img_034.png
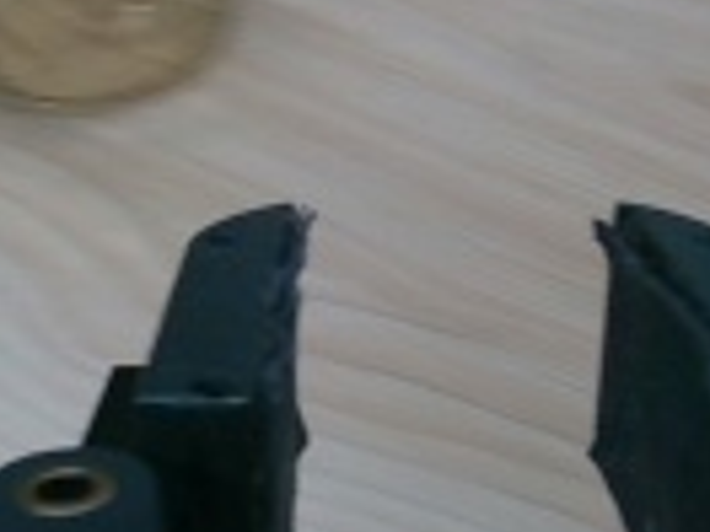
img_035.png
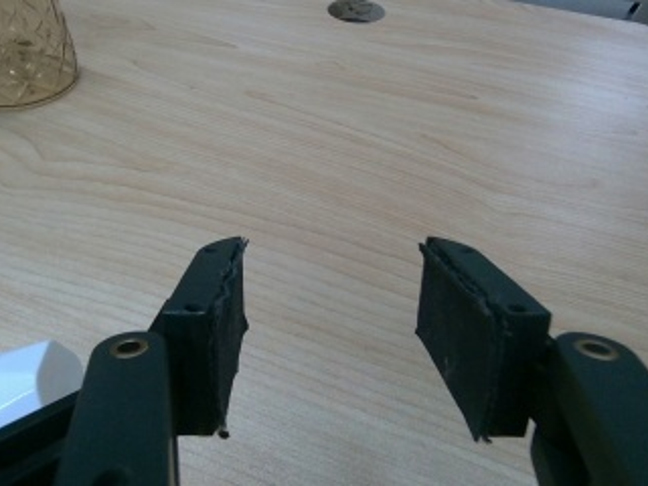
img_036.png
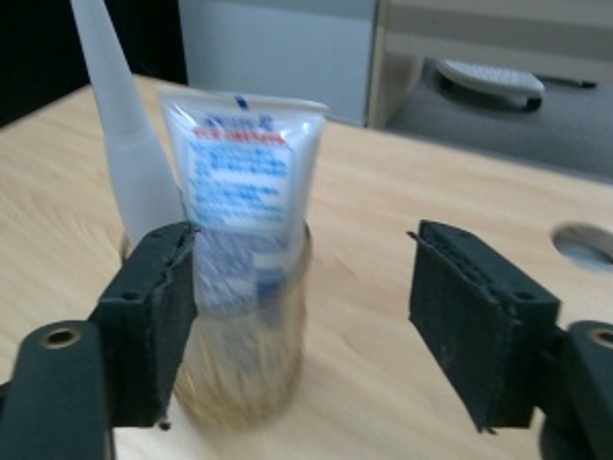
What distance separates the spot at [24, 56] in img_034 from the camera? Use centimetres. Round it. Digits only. 27
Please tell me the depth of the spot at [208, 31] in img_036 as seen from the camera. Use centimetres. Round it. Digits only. 152
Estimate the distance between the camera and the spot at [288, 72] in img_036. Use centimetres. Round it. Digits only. 149
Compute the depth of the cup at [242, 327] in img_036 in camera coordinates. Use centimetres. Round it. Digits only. 17
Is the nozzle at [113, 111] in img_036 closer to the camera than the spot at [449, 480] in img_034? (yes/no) yes
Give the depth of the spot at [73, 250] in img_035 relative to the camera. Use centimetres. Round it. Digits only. 19
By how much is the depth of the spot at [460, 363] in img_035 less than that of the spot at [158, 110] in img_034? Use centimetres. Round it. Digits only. 19
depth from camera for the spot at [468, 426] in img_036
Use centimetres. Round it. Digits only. 23
